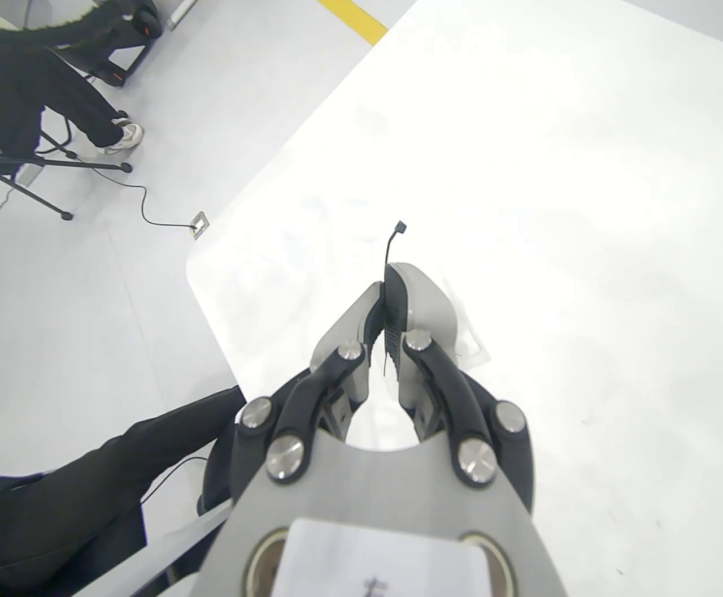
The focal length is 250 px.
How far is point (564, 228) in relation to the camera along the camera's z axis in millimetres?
238

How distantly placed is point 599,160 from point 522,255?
11.3 centimetres

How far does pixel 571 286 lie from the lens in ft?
0.750

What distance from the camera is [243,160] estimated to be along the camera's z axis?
132.9 cm

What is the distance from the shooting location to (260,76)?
4.540ft

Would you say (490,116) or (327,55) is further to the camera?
(327,55)

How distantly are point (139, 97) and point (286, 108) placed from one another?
128.9cm

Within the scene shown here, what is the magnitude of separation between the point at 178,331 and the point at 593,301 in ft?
5.547

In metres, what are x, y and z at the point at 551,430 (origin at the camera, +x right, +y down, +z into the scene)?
(0.145, 0.131, 0.217)

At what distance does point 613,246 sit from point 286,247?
350 mm

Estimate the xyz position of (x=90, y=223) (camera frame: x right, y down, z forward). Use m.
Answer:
(-1.953, -0.371, 1.678)

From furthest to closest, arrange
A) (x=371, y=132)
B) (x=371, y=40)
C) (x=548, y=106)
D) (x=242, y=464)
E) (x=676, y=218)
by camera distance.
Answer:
(x=371, y=40) > (x=371, y=132) > (x=548, y=106) > (x=676, y=218) > (x=242, y=464)

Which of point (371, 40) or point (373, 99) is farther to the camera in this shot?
point (371, 40)

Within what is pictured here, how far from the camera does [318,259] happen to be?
1.036 feet

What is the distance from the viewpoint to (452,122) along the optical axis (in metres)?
0.290

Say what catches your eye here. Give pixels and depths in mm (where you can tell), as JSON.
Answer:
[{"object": "white table", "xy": [536, 168], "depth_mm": 254}, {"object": "thin black zip tie", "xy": [390, 243]}]

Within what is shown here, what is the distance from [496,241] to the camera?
25.5 centimetres

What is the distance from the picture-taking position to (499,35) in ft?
0.955
